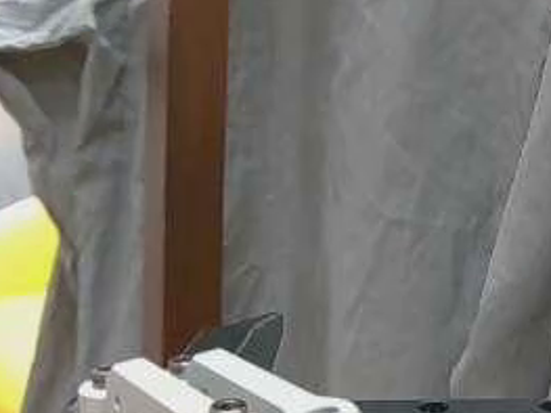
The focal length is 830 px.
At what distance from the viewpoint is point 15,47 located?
1.937 feet

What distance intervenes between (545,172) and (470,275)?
0.263 ft

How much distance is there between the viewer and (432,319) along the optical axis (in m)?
0.417

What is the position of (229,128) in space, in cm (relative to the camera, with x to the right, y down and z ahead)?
(-2.9, -5.1, 55.5)

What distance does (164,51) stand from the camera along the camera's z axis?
46.8cm

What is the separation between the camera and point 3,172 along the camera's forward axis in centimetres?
192.3

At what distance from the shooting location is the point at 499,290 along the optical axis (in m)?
0.357

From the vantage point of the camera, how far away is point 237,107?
1.813 ft

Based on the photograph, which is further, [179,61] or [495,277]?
[179,61]

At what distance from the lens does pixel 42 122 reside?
61.0cm

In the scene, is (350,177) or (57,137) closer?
(350,177)

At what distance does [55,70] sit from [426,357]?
341mm

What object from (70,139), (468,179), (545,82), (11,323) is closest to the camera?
(545,82)

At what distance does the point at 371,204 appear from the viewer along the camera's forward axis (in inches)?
17.15

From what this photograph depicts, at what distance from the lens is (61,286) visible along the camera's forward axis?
691 mm

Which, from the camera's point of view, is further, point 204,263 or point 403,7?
point 204,263

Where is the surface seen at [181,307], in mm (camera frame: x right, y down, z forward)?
(-52, 57, 496)

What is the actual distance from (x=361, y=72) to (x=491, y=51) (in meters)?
0.077

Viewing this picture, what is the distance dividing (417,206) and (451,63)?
0.075 metres

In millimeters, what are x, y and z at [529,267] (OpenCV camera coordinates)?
(111, 27, 355)

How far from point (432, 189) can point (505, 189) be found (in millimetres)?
38

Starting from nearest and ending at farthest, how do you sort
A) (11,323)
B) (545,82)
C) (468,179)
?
(545,82), (468,179), (11,323)

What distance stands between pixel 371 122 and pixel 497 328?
0.434 feet
